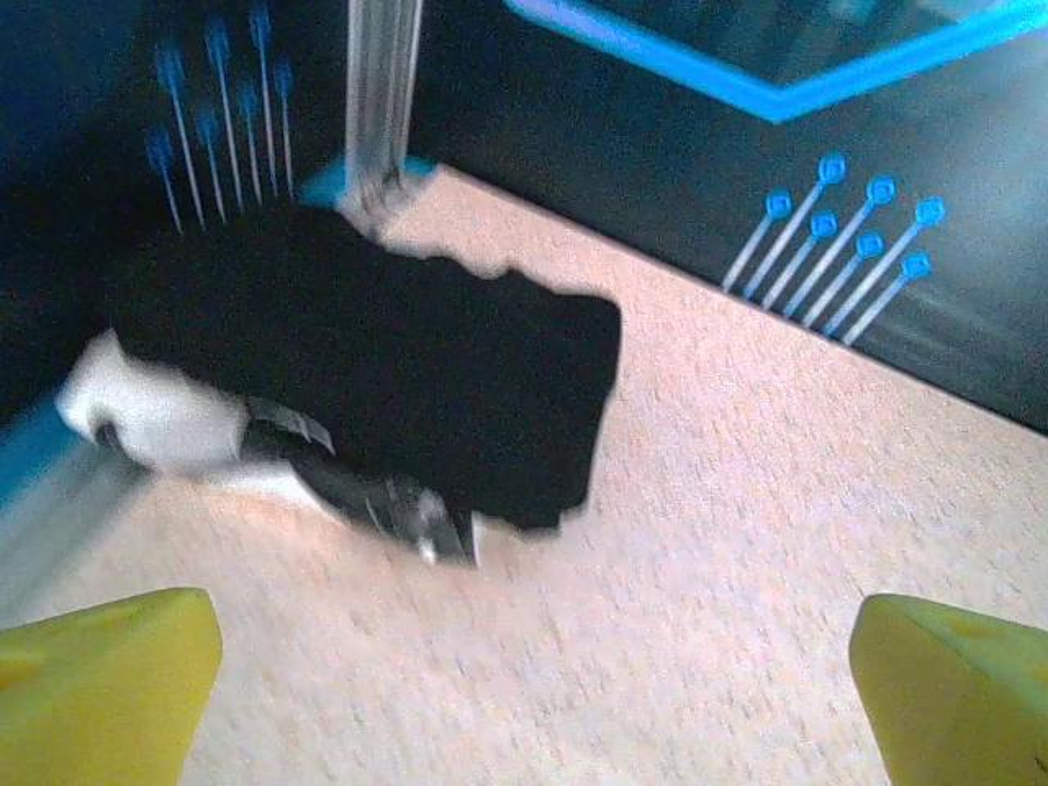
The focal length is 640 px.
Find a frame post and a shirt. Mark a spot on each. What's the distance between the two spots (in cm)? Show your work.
Frame post: pixel (380, 99), depth ≈ 50.7 cm
Shirt: pixel (408, 370), depth ≈ 32.2 cm
Difference across the image ≈ 23.1 cm
Depth difference = 50.7 − 32.2 = 18.5 cm
Total distance = √(difference across the image² + depth difference²) = √(23.1² + 18.5²) = 29.6 cm
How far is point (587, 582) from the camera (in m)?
0.34
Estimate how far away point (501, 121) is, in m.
0.51
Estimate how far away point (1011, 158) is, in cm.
39.9
